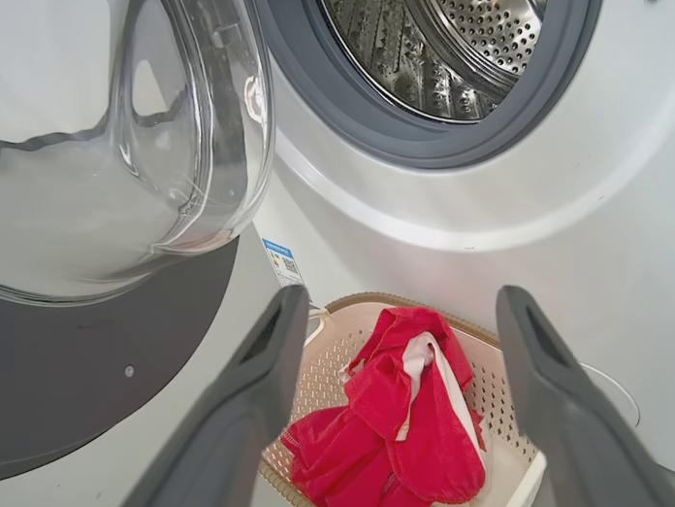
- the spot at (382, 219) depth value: 52.5cm
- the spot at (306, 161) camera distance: 56.5cm
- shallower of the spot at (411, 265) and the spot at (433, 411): the spot at (433, 411)
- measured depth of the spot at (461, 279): 47.6cm
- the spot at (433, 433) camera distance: 44.2cm
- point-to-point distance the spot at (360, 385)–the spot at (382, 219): 18.0cm
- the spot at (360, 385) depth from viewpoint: 46.0cm
